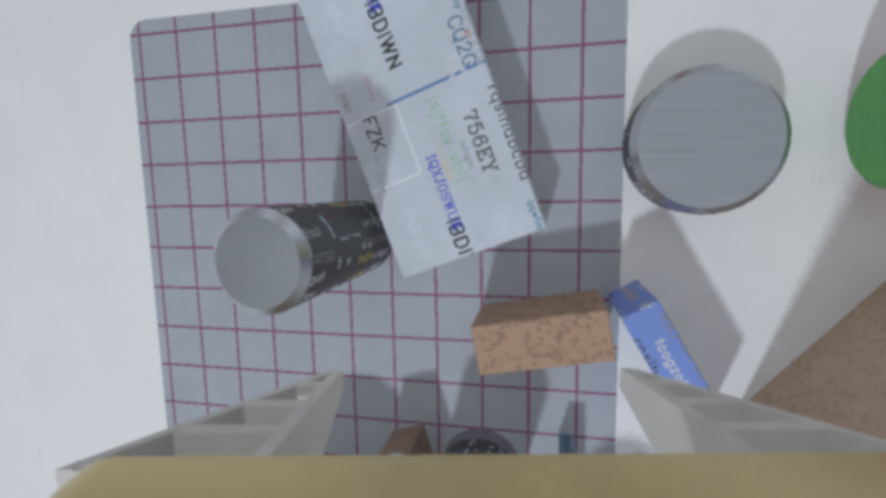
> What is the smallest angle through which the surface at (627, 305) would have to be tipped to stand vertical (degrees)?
0
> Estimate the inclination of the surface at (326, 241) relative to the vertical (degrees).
0
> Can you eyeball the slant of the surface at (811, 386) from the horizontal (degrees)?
90
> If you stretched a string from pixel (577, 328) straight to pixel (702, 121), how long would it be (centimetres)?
13.7
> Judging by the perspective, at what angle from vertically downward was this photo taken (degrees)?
14
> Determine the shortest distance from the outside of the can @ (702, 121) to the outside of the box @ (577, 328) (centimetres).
6.7
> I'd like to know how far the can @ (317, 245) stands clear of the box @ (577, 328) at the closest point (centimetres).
7.7
